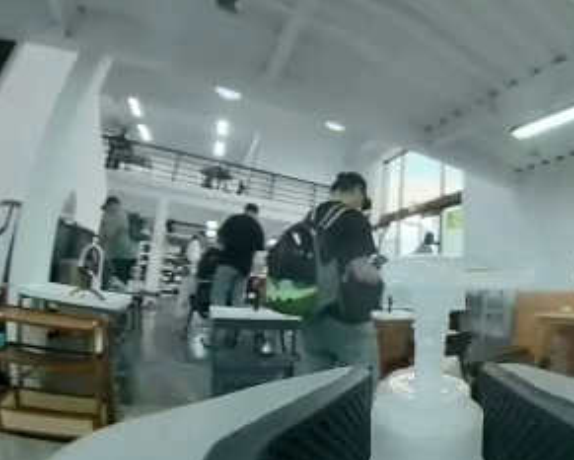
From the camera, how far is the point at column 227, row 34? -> From the lens, the point at column 227, row 34 is about 93.4 in away.
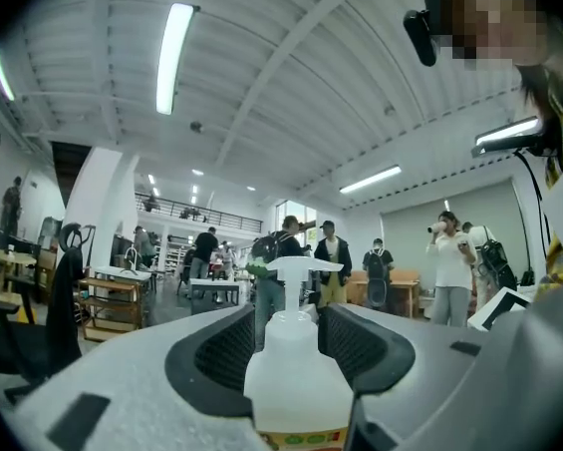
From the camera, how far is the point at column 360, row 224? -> From the lens, the point at column 360, row 224 is about 163.7 in away.
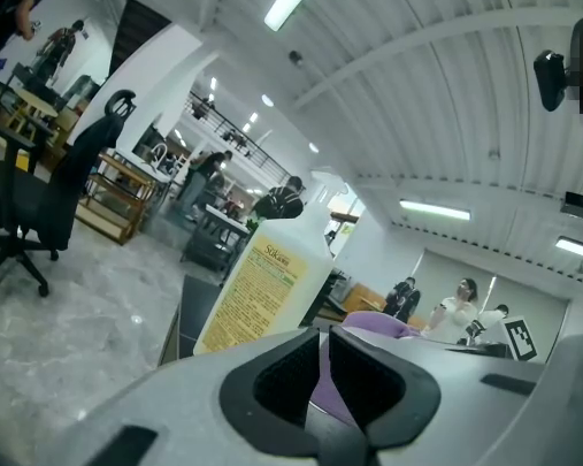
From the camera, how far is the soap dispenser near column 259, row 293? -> From the lens, the soap dispenser near column 259, row 293 is about 7.0 in away.
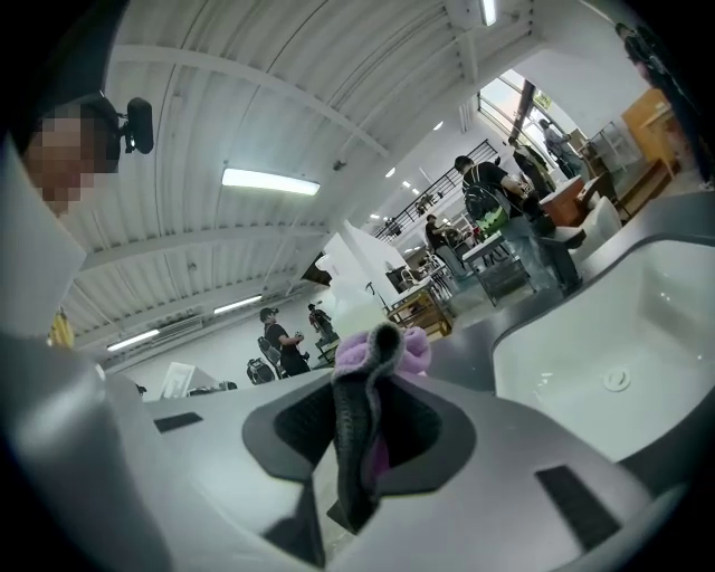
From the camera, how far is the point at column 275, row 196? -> From the lens, the point at column 275, row 196 is about 80.0 in away.
